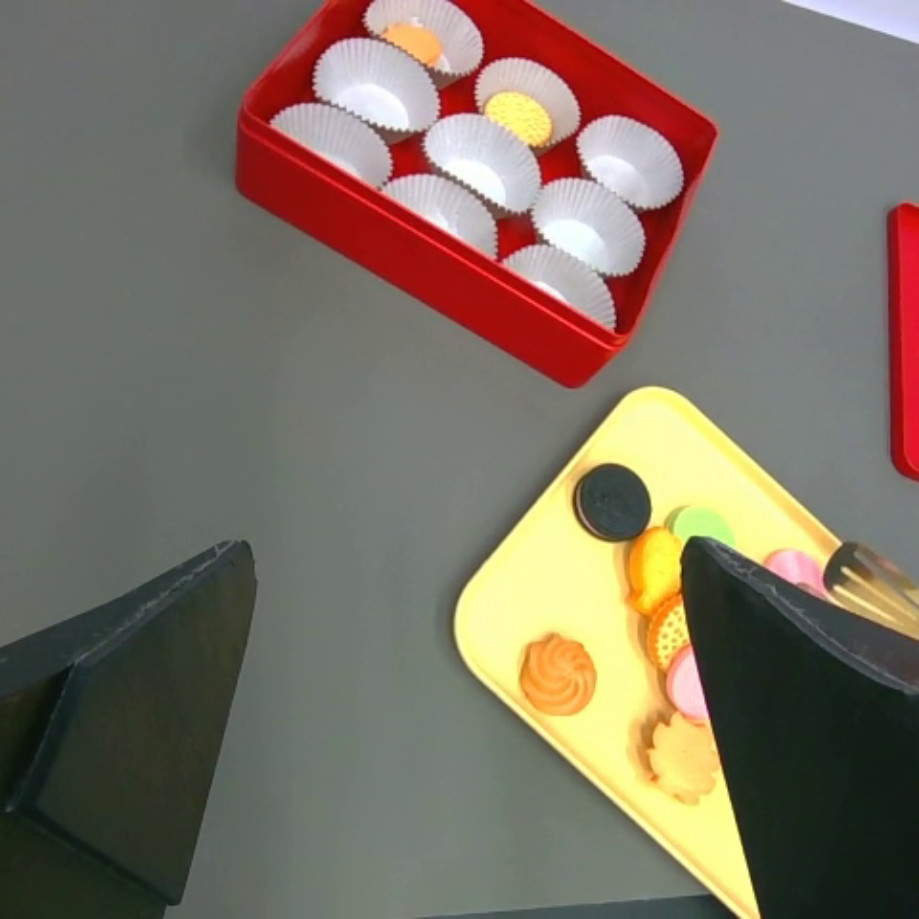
The width of the orange swirl is 1.5 inches.
Of the two, the orange swirl and the paper cup near column 581, row 219, the farther is the paper cup.
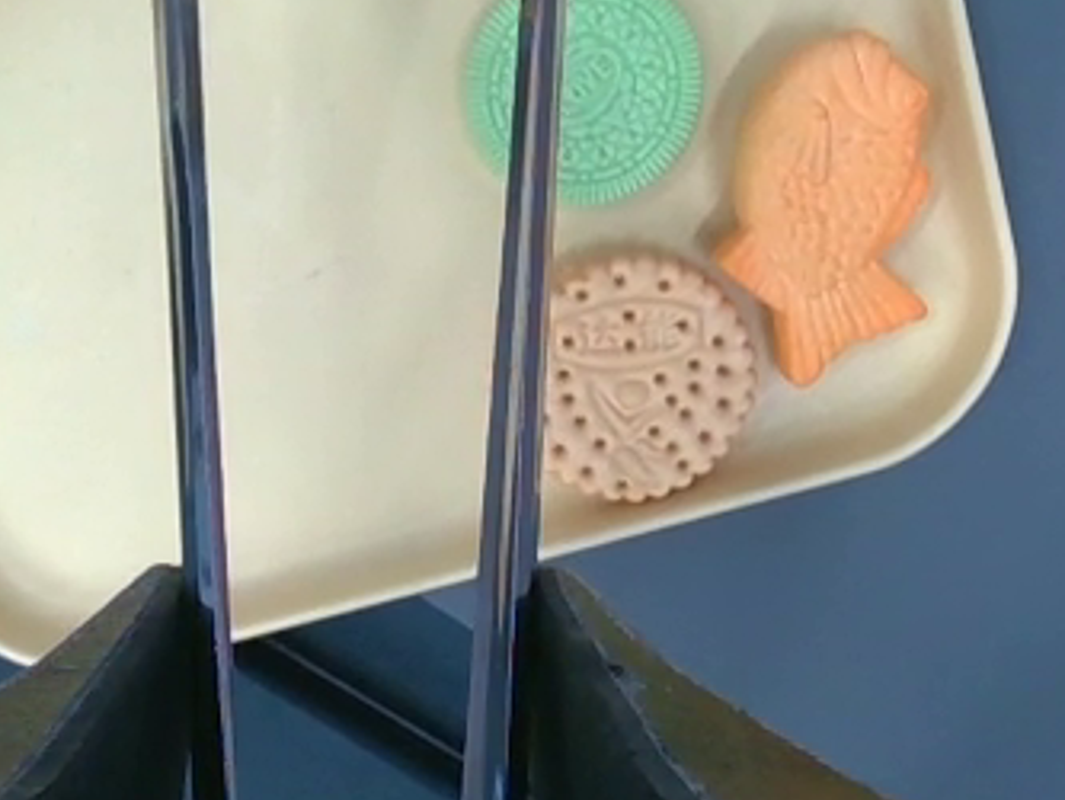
The width of the orange cookie near column 650, row 347 is 1.5 inches.
